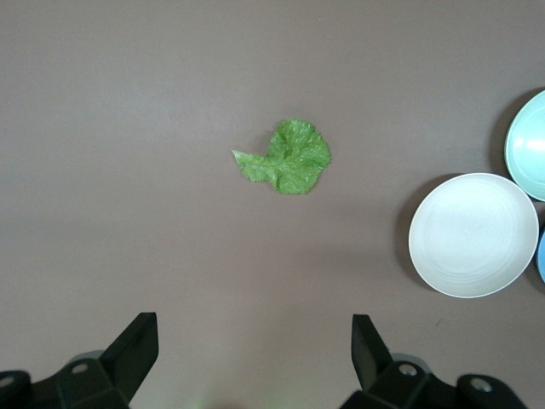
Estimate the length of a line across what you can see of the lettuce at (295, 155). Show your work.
True span ~ 14.0 cm
Opposite edges: (253, 181), (322, 140)
Span in the image = sqrt((322 - 253)**2 + (181 - 140)**2) = 80 px
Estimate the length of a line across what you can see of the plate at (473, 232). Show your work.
True span ~ 22.0 cm
Opposite edges: (447, 182), (500, 289)
Span in the image = sqrt((500 - 447)**2 + (289 - 182)**2) = 119 px
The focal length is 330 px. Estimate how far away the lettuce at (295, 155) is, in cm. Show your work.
Depth = focal length * true span / span in the image = 330 * 14.0 / 80 = 57.8 cm
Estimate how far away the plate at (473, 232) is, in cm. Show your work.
Depth = focal length * true span / span in the image = 330 * 22.0 / 119 = 61.0 cm
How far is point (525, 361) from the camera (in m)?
0.635
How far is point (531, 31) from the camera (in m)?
0.547
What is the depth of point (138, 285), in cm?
62.5
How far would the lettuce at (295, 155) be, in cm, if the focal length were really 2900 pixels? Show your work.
Depth = focal length * true span / span in the image = 2900 * 14.0 / 80 = 507.5 cm
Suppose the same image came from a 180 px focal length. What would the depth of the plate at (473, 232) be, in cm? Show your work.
Depth = focal length * true span / span in the image = 180 * 22.0 / 119 = 33.3 cm
